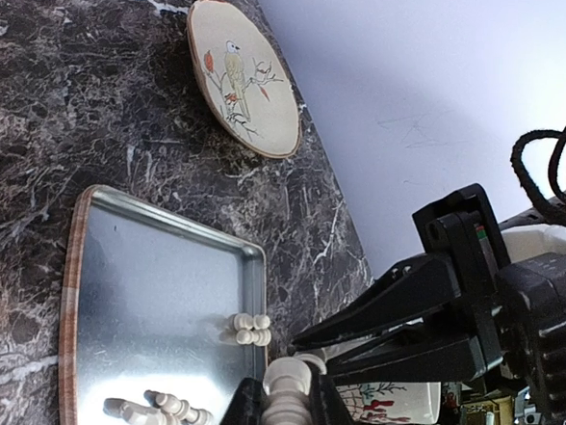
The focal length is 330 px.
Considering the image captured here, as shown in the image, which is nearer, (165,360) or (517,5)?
(165,360)

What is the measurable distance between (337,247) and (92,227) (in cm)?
38.0

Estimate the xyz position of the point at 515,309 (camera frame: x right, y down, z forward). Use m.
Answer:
(0.056, 0.023, 0.064)

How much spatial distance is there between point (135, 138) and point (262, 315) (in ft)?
0.542

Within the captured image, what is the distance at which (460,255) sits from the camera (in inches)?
4.63

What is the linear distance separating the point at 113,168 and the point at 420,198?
550 millimetres

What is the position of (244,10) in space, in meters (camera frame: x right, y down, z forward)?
(-0.057, -0.299, 0.425)

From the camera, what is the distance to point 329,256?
45.9 centimetres

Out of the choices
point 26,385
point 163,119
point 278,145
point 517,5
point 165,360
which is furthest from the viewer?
point 517,5

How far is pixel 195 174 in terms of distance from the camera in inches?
10.36

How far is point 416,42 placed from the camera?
0.490 meters

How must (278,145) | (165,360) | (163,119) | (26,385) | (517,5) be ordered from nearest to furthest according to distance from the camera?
1. (26,385)
2. (165,360)
3. (163,119)
4. (278,145)
5. (517,5)

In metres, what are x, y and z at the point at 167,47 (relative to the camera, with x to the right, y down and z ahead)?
(-0.105, -0.151, 0.265)

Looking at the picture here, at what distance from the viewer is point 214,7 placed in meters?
0.304

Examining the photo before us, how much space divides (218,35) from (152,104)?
0.142 meters

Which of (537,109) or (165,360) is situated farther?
(537,109)

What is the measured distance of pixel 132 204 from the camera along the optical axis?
190 mm

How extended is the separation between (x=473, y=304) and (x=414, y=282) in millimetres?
27

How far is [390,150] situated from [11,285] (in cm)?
59.1

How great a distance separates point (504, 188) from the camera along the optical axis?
52.1 centimetres

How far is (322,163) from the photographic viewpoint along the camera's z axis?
1.733ft

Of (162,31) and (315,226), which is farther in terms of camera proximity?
(315,226)

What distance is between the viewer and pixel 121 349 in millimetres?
166
